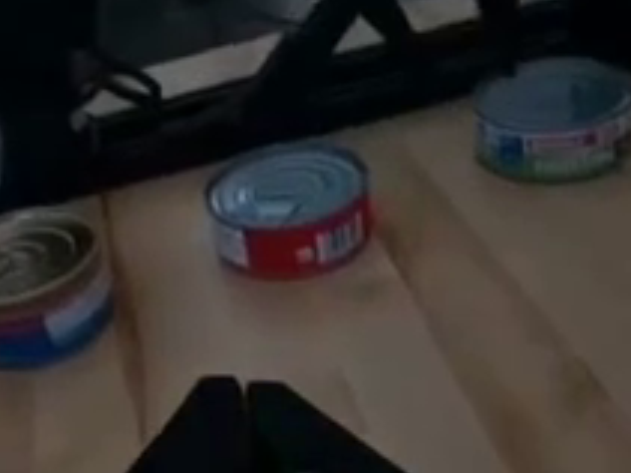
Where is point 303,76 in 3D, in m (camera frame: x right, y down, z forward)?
(-0.009, -0.098, 0.605)

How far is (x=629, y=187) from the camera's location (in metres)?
0.523

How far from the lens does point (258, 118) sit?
608 mm

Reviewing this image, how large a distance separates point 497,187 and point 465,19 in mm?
191

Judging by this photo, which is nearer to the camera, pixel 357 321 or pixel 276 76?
pixel 357 321

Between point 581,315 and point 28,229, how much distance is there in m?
0.267

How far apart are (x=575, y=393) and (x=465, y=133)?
23.0cm

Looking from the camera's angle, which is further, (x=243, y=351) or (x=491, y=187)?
(x=491, y=187)

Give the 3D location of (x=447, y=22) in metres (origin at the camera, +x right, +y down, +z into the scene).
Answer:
(0.087, -0.147, 0.692)

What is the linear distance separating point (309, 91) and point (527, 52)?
0.460ft

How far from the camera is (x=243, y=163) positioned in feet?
1.731

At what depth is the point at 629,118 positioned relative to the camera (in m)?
0.532

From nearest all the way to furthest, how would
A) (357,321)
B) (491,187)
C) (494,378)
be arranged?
(494,378), (357,321), (491,187)

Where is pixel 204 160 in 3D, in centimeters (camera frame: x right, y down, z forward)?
(-7.1, -4.8, 61.0)

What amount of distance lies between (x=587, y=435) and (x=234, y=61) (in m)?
0.414

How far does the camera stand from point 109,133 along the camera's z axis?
2.038ft

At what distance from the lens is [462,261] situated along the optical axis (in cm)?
48.5

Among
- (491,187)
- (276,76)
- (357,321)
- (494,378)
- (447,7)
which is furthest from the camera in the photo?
(447,7)

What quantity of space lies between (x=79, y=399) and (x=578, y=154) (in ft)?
0.929

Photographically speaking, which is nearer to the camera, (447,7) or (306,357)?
(306,357)

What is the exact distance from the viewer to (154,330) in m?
0.468

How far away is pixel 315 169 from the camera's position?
51.4 cm

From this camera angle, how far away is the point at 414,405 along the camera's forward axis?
0.405 metres
